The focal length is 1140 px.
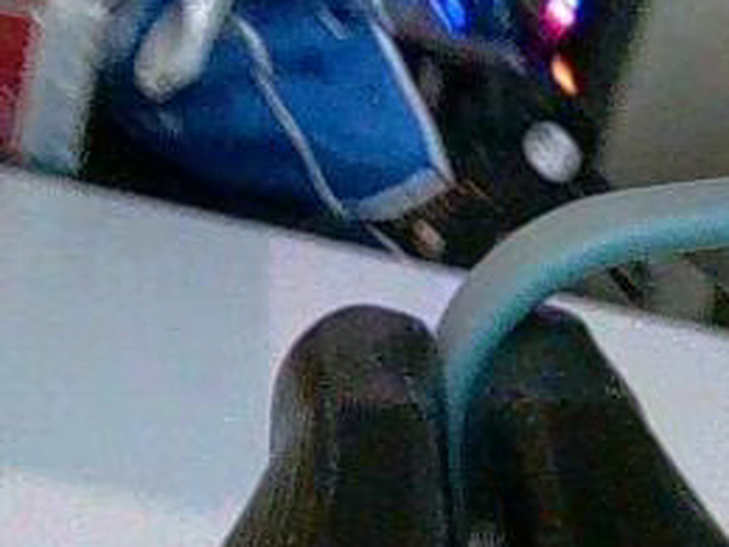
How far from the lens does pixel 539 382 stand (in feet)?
0.28

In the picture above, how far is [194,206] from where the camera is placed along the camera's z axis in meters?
0.87

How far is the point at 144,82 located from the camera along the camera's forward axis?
2.660ft

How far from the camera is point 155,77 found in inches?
31.91

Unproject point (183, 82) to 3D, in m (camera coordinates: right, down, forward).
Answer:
(-0.132, -0.139, 0.828)

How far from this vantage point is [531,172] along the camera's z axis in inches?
43.30

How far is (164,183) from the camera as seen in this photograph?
2.838ft

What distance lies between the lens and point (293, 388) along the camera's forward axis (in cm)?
8.4

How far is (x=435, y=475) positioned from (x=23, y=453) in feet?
1.20

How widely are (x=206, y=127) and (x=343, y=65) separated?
0.12 meters

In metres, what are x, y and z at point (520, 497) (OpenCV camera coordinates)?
(0.010, 0.014, 0.072)

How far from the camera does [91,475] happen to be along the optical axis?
405 mm

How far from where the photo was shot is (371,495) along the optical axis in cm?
6.8

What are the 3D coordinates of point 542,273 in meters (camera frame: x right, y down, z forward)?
(0.014, 0.000, 0.089)

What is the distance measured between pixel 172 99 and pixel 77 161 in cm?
8.4
